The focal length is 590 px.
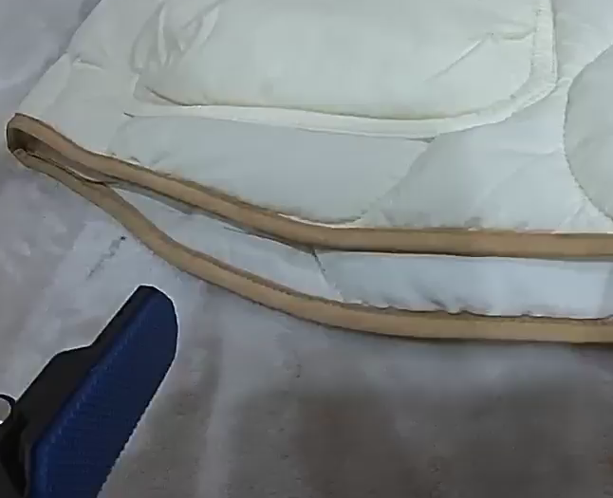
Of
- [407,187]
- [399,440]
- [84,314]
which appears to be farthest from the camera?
[84,314]

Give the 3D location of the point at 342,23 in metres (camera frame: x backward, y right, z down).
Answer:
(-0.180, 0.011, -0.073)

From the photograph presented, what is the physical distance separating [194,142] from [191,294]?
4.8 centimetres

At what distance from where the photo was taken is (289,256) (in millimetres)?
160

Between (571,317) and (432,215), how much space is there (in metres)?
0.042

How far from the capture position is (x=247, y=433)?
0.139 m

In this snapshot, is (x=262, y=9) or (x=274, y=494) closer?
(x=274, y=494)

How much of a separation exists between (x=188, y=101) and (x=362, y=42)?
0.208ft

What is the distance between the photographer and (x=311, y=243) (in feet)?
0.500

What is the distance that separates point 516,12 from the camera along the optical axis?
165 millimetres

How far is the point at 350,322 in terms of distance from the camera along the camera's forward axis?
144mm

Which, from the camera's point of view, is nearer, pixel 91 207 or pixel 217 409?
pixel 217 409

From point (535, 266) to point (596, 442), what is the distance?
0.146 ft

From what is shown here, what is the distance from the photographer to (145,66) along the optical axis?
21.3cm

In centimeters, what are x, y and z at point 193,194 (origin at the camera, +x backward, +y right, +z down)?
(-17.0, -3.3, -1.5)

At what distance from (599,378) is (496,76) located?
3.48 inches

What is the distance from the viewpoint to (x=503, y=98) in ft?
0.493

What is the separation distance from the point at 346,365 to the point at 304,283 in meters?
0.025

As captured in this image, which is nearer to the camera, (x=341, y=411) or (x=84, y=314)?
(x=341, y=411)

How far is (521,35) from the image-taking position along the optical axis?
161 millimetres

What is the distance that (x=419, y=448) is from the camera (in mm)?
125

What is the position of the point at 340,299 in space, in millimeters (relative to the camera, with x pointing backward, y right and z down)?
(-150, 8, 13)

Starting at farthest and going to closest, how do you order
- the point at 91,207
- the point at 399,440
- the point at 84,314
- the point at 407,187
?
the point at 91,207 → the point at 84,314 → the point at 407,187 → the point at 399,440
